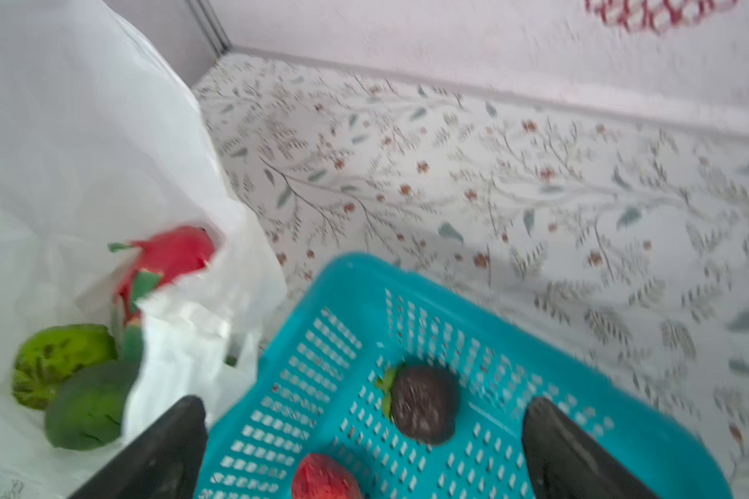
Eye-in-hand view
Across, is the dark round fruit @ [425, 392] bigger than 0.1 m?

No.

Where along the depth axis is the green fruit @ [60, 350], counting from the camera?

That's 0.291 m.

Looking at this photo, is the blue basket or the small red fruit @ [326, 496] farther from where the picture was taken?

I think the blue basket.

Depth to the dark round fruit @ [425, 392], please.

0.262 m or so.

